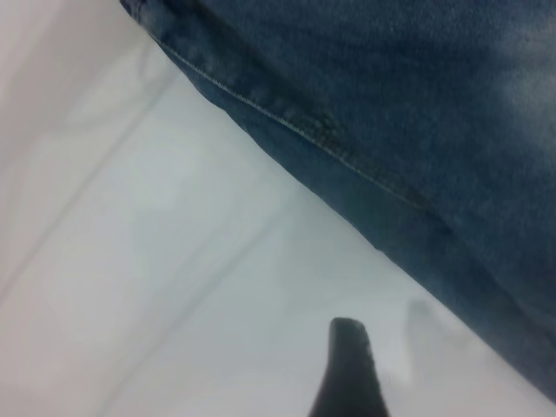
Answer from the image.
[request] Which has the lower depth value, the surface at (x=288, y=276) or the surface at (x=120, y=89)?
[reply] The surface at (x=288, y=276).
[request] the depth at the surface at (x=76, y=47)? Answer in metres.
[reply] 0.38 m.
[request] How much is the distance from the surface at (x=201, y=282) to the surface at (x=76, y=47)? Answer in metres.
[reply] 0.19 m.
